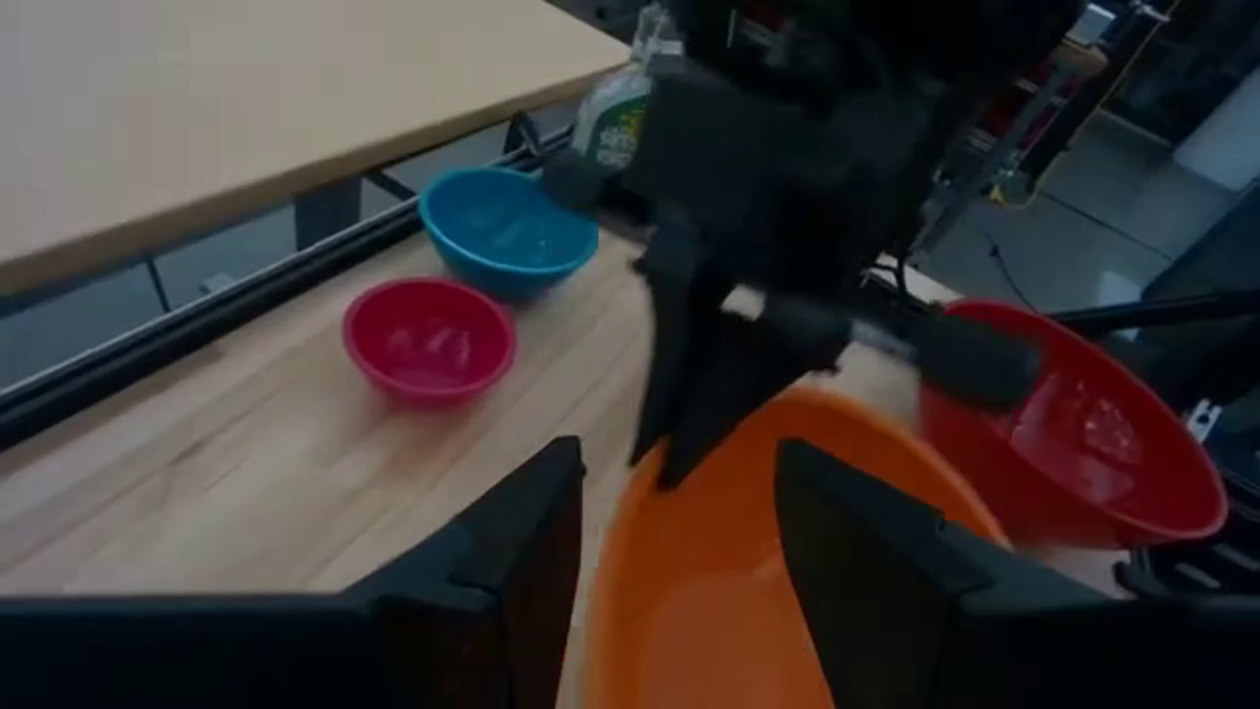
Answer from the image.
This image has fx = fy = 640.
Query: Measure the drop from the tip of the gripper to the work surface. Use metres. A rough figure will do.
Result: I'd estimate 0.32 metres.
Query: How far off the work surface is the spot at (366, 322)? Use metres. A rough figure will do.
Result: Its height is 0.04 metres.
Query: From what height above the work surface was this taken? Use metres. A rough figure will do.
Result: It's 0.40 metres up.
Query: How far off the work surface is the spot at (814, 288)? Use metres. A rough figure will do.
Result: Its height is 0.30 metres.
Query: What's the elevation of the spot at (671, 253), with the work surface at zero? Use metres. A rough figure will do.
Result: Its height is 0.28 metres.
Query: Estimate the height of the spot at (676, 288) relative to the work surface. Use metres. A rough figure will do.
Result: It's 0.27 metres up.
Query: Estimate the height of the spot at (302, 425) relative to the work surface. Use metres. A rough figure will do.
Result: It's 0.00 metres up.
